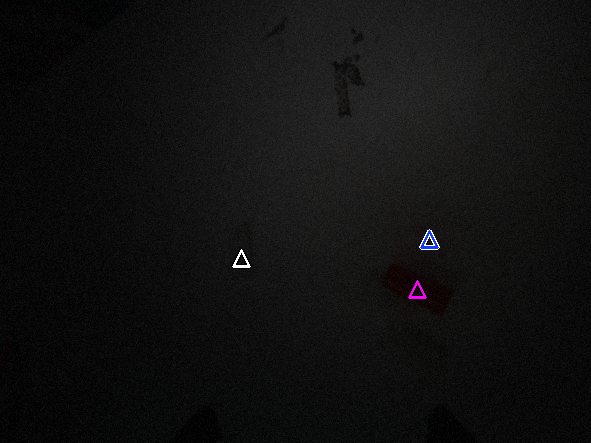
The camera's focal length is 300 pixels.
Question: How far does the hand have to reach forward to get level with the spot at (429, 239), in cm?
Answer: 10.8

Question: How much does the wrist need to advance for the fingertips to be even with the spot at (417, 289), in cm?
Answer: 8.3

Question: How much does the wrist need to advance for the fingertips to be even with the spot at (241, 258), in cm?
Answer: 14.4

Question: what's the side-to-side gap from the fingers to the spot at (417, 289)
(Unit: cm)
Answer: right: 5.7

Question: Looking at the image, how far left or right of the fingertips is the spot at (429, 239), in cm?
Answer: right: 6.9

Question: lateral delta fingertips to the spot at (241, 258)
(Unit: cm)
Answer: left: 6.1

